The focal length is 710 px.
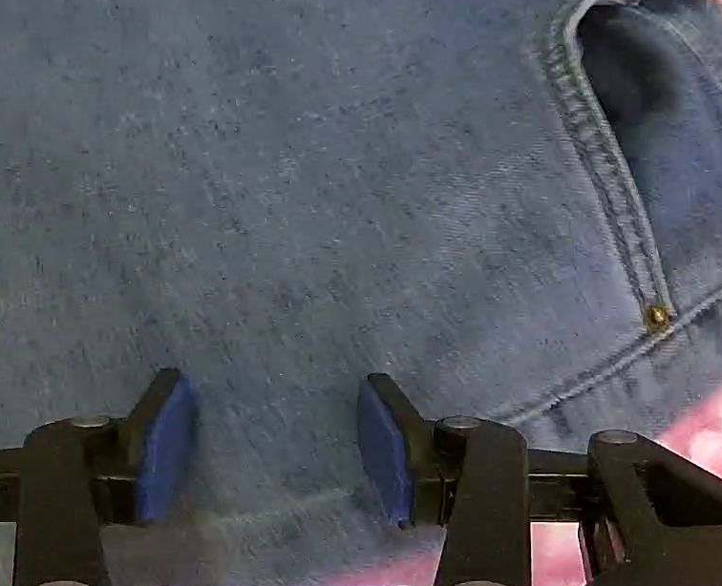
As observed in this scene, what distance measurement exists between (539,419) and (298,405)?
0.175ft

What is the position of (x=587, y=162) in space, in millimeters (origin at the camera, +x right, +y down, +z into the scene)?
(59, -32, 175)

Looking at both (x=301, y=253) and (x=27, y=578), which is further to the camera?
(x=301, y=253)

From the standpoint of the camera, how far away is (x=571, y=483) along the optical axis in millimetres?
95

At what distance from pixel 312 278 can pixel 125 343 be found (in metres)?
0.043

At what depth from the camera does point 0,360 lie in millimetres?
137

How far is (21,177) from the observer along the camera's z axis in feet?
0.489

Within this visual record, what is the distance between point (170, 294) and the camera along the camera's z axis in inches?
5.88

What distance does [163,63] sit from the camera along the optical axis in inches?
6.47

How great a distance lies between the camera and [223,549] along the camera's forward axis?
0.448 feet

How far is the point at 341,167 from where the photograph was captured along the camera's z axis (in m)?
0.165

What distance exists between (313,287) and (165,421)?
0.176 feet

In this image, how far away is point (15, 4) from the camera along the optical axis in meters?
0.163

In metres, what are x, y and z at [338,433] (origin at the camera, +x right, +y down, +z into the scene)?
(-0.004, 0.030, 0.148)

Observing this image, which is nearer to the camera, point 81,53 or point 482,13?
point 81,53

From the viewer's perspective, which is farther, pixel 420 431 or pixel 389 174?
pixel 389 174

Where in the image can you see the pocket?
(636, 134)

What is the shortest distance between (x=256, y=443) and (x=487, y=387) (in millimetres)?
51
